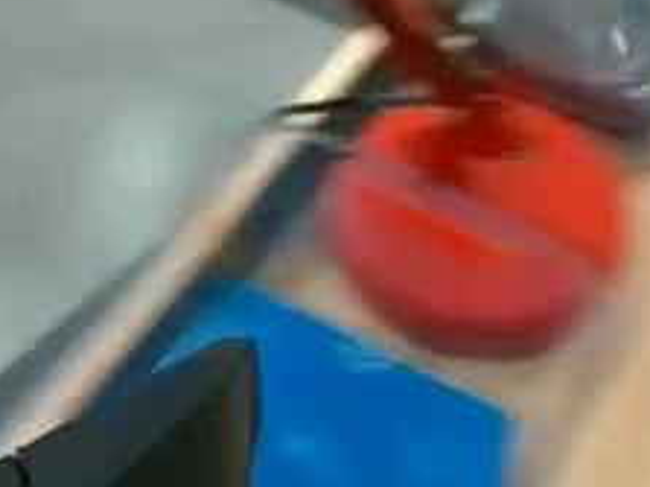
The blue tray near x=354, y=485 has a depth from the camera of 0.380 m.
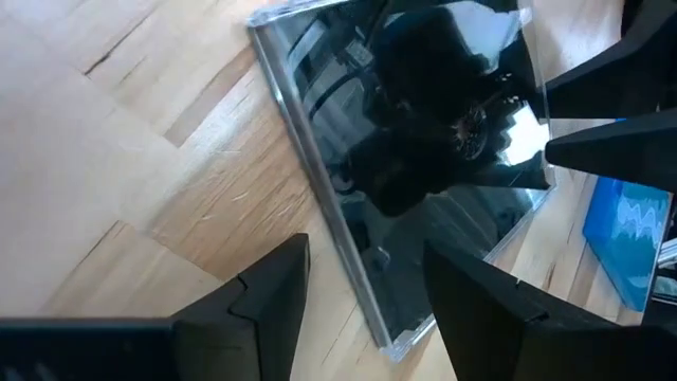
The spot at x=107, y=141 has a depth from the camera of 0.072 m.
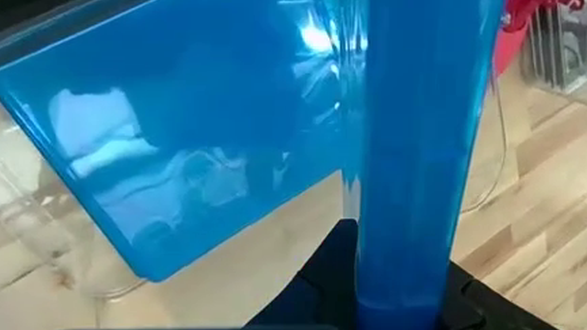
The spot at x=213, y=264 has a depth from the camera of 0.299 m.
